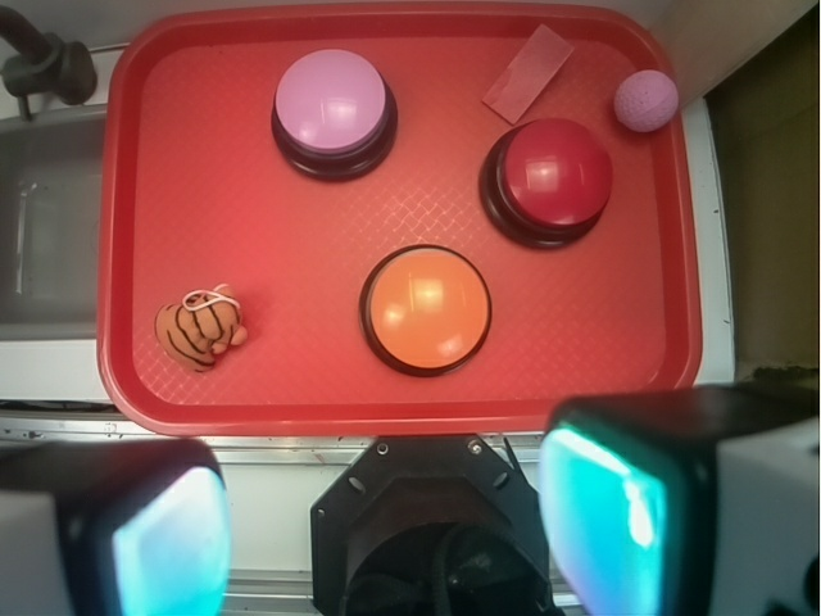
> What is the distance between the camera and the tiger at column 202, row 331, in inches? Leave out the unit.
10.3
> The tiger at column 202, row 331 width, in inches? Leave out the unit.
2.1
